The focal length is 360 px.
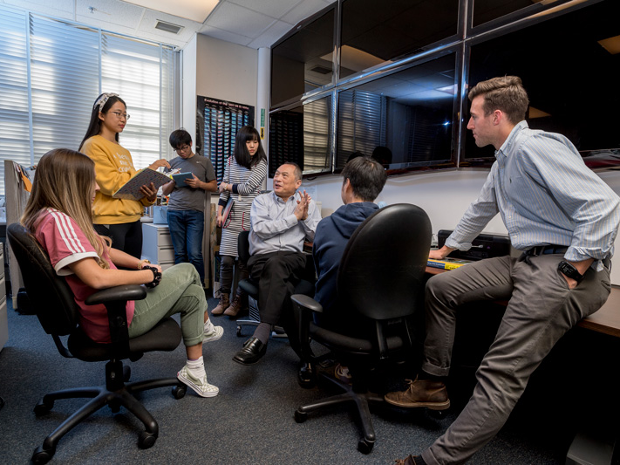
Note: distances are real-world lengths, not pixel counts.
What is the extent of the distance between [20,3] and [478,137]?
4299mm

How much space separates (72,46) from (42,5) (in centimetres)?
42

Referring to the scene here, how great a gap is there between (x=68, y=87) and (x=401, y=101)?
354cm

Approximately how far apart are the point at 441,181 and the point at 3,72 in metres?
4.25

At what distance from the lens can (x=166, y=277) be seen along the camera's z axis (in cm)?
153

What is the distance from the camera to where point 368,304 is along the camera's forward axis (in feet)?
4.19

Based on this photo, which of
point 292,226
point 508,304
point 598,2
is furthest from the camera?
point 292,226

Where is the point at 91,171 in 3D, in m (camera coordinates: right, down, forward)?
(-0.83, -0.23, 1.39)

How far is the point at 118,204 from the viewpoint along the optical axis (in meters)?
2.13

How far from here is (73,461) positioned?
1.30 metres

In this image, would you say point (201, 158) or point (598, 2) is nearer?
point (598, 2)

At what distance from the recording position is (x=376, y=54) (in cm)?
247

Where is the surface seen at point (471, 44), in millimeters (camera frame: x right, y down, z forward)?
(876, -1017, 1900)

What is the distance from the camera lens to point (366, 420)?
4.68 ft

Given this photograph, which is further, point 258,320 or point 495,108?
point 258,320

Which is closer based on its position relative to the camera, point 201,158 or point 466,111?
point 466,111

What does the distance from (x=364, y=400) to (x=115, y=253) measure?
1.27m

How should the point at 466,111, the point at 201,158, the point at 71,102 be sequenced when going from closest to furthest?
1. the point at 466,111
2. the point at 201,158
3. the point at 71,102

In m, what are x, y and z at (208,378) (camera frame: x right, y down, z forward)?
(-0.54, 0.78, 1.91)

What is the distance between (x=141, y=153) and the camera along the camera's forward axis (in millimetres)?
4126

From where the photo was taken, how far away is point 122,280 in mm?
1293

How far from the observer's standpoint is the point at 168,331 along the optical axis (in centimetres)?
145

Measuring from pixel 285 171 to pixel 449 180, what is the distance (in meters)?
1.04
